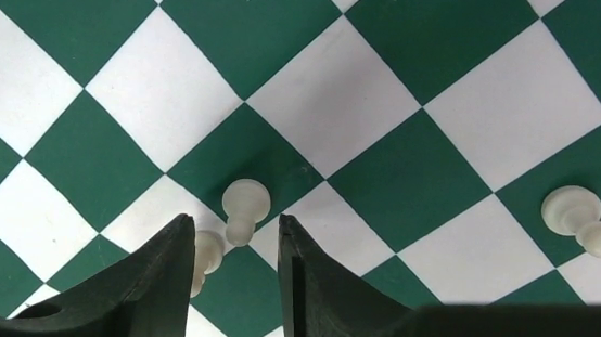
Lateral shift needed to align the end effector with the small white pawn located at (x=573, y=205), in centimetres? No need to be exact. right by 10
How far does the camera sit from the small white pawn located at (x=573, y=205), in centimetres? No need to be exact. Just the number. 14
